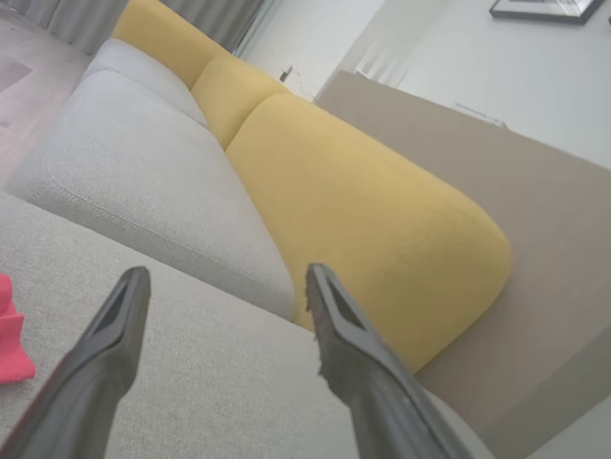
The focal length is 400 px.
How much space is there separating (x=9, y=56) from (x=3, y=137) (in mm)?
1034

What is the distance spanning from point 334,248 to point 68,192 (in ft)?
1.771

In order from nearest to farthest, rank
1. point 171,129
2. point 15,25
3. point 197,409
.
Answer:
point 197,409 < point 171,129 < point 15,25

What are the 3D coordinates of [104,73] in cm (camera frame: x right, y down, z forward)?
(-69.5, -55.3, 130.2)

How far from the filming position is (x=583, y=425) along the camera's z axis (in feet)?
3.106

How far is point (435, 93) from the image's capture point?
180.0 centimetres

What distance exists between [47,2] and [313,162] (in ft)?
10.095

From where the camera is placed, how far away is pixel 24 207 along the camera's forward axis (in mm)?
377

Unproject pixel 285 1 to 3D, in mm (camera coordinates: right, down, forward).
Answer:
(-154, -1695, 3018)

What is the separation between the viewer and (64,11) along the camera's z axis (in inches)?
113.01

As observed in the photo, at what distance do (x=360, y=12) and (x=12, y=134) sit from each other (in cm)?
164.4

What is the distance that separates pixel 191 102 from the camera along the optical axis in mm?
2000

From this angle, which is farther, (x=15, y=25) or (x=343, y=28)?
(x=15, y=25)

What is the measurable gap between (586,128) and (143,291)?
1476 mm

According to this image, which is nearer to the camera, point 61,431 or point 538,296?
point 61,431

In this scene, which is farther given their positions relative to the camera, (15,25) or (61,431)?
(15,25)

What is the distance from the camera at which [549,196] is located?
3.179 feet

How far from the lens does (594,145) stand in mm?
1243

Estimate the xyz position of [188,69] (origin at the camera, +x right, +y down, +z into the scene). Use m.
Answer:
(-0.784, -1.080, 2.617)

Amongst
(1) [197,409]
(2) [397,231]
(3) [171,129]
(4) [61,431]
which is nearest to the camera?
(4) [61,431]

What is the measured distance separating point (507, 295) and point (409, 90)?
4.105ft

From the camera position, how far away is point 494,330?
0.914 m

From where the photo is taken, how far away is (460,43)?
1.835 m
